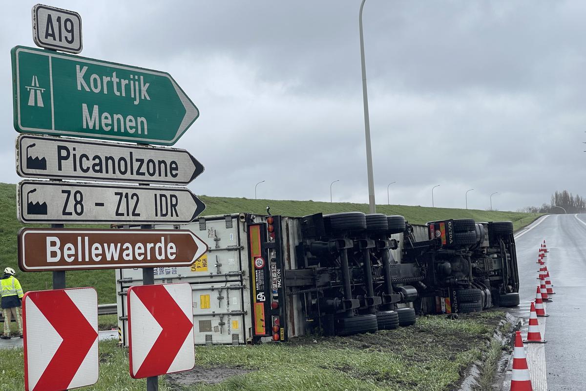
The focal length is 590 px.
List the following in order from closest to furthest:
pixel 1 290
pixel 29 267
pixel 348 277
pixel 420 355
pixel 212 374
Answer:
1. pixel 29 267
2. pixel 212 374
3. pixel 420 355
4. pixel 348 277
5. pixel 1 290

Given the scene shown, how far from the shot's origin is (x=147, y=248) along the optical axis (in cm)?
438

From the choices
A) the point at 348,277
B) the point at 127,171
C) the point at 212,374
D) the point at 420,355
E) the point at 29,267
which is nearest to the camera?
the point at 29,267

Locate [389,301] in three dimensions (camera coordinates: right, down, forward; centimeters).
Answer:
(204, 225, 1255)

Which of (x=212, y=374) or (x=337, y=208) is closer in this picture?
(x=212, y=374)

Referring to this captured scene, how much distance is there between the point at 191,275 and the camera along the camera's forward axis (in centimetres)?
1105

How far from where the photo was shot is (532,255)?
3538 centimetres

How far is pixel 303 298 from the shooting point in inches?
446

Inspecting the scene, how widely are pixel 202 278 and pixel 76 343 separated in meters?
7.04

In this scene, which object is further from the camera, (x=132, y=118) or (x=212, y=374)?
(x=212, y=374)

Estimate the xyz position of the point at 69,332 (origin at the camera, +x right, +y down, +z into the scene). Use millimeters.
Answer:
(-1485, 905, 3932)

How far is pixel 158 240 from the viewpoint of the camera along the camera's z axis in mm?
4461

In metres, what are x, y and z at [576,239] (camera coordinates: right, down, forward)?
(22.03, 3.39, 46.00)

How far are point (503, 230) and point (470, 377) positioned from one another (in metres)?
10.7

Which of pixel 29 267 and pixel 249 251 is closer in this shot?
pixel 29 267

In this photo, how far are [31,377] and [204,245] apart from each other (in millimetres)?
1552

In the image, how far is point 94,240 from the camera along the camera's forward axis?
409cm

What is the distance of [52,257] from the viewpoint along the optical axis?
3.88 metres

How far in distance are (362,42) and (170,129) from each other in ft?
52.5

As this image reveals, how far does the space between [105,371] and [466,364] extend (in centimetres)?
506

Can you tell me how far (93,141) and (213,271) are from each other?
6850 mm

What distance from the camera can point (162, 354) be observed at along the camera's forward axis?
4.36 m

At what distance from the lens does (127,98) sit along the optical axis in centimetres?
458
